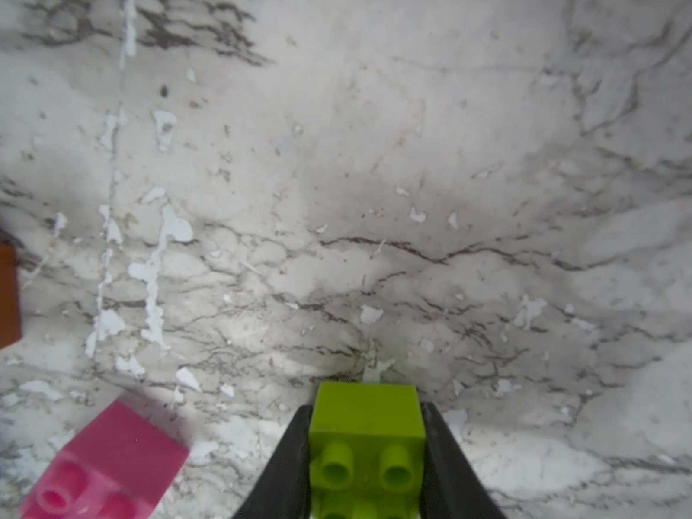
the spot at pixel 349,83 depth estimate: 74 millimetres
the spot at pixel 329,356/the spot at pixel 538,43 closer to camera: the spot at pixel 538,43
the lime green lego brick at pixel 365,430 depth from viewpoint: 74 millimetres
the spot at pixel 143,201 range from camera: 86 millimetres
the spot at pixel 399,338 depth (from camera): 91 millimetres
